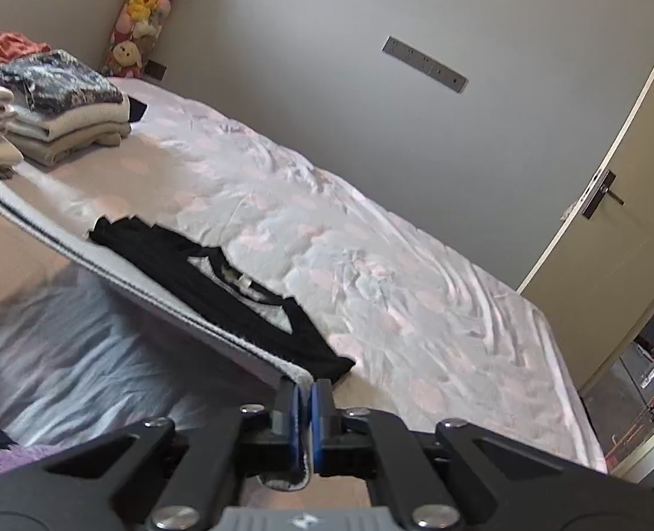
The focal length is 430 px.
Which lies at a shorter distance from the camera: the spot at column 282, row 452 or the spot at column 84, row 275? spot at column 282, row 452
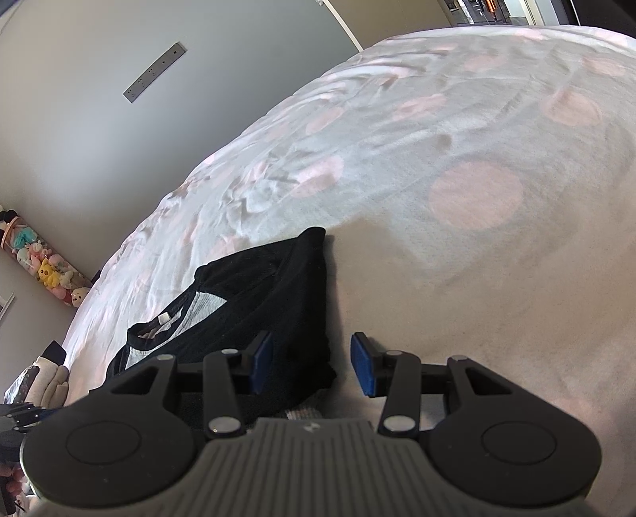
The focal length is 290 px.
Which lies at a shorter distance from the camera: the spot at column 464, row 348 or the spot at column 239, row 165? spot at column 464, row 348
